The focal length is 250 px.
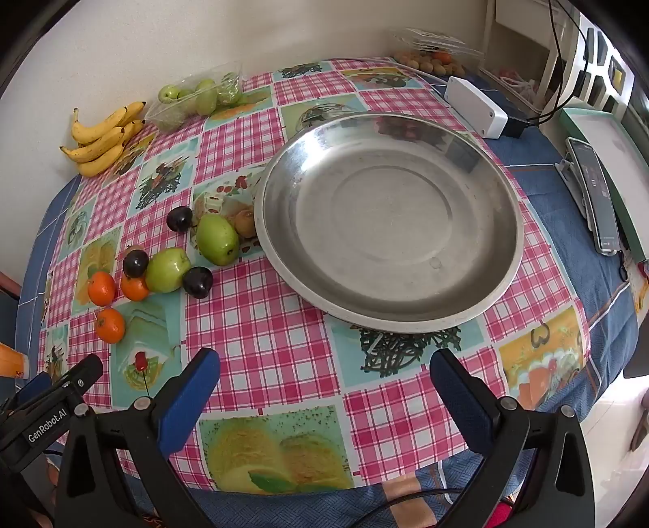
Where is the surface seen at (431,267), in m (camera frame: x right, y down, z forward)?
(0.089, -0.010, 0.191)

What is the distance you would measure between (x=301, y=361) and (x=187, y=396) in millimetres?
109

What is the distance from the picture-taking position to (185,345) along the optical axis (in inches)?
7.43

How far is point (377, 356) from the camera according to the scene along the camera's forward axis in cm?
17.1

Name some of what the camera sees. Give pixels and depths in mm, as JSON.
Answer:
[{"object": "metal dish", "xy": [390, 219], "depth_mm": 213}]

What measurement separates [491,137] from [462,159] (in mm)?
113

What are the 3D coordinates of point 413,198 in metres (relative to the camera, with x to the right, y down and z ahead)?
(0.087, -0.077, 0.218)

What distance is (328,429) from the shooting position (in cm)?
15.3

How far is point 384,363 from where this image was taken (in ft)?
0.551

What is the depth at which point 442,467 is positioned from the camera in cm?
12.9

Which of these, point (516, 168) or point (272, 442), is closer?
point (272, 442)

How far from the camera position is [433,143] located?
225mm

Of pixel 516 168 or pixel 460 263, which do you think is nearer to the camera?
pixel 460 263

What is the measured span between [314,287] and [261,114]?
0.293m

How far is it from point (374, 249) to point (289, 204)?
88mm

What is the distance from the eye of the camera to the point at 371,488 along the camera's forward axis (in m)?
0.130

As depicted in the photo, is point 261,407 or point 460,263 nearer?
point 261,407

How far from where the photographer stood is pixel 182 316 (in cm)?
20.1
